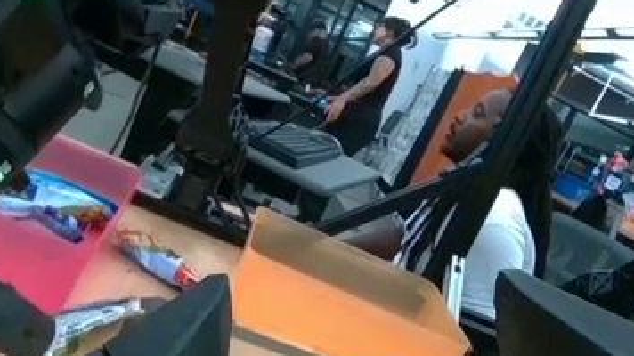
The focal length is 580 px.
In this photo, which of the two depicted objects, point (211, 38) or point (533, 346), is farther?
point (211, 38)

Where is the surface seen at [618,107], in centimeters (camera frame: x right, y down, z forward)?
(237.6, -55.3, 457.9)

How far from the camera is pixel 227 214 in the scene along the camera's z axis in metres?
0.80

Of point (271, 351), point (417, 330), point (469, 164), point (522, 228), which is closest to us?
point (271, 351)

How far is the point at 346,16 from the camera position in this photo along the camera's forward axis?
4.44 meters

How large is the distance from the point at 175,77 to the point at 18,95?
863mm

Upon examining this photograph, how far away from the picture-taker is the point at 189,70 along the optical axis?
1.12 m

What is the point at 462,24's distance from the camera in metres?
4.59

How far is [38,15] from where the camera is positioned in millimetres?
230

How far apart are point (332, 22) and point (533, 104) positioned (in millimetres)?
3816

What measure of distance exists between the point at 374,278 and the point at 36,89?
0.55 m

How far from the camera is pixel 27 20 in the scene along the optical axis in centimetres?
22.5

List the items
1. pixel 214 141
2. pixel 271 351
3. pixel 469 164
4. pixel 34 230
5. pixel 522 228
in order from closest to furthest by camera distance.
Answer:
pixel 34 230 → pixel 271 351 → pixel 214 141 → pixel 469 164 → pixel 522 228

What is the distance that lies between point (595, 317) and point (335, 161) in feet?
4.30

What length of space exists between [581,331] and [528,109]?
74.8cm

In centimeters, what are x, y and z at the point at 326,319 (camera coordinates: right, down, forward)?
(0.9, 14.2, 57.7)

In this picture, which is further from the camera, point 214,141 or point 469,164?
point 469,164

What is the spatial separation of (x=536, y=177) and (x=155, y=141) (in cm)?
74.7

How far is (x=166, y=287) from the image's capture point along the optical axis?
0.56m

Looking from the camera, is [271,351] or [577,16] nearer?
[271,351]

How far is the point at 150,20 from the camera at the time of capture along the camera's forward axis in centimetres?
29.4

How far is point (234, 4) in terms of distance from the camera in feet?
1.82

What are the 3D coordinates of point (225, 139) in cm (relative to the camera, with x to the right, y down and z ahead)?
(-11.6, -4.8, 73.0)
